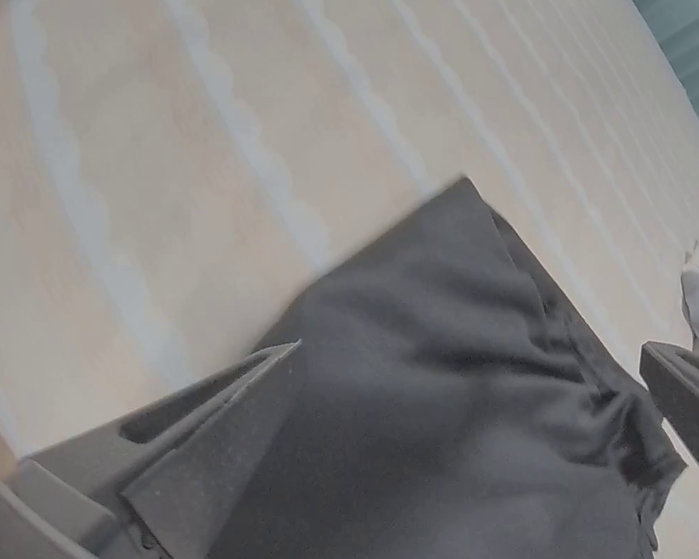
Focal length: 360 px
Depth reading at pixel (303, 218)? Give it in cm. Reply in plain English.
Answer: Seen from the camera, pixel (303, 218) lies at a depth of 17.1cm.
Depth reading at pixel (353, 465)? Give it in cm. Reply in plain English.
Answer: Seen from the camera, pixel (353, 465) lies at a depth of 15.4cm.
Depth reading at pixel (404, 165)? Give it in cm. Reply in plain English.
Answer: Seen from the camera, pixel (404, 165) lies at a depth of 20.1cm.
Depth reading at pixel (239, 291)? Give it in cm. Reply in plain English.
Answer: Seen from the camera, pixel (239, 291) lies at a depth of 15.7cm.
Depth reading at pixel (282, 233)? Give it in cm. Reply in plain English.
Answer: Seen from the camera, pixel (282, 233) lies at a depth of 16.7cm.
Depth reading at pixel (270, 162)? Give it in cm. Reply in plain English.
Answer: Seen from the camera, pixel (270, 162) lies at a depth of 16.8cm.
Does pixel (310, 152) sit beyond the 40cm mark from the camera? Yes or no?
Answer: no
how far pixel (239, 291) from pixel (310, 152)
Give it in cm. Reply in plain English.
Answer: The segment joining pixel (239, 291) and pixel (310, 152) has a length of 7.4cm.
